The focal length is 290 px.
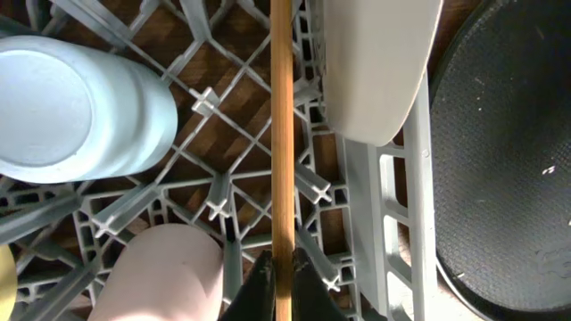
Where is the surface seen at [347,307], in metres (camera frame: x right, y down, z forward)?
(0.055, 0.131, 0.258)

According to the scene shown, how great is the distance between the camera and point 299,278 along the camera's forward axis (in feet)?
0.234

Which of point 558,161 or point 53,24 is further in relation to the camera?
point 558,161

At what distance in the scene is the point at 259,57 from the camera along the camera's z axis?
217 millimetres

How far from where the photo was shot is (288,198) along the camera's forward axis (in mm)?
90

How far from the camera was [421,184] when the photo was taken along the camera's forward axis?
150mm

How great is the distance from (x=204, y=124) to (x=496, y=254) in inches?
11.92

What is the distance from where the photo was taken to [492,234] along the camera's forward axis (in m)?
0.280

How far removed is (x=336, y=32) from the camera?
73 millimetres

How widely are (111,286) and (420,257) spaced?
0.164 meters

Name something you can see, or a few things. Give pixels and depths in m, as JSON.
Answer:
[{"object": "chopstick", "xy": [281, 134], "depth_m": 0.090}]

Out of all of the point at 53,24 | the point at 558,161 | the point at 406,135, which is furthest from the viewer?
the point at 558,161

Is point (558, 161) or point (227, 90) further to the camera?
point (558, 161)

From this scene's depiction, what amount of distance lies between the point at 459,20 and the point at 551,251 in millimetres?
251

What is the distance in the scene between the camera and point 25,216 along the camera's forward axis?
152 mm

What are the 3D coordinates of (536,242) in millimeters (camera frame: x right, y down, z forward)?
(254, 82, 290)

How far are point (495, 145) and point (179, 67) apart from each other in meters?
0.283

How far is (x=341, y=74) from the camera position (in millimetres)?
83
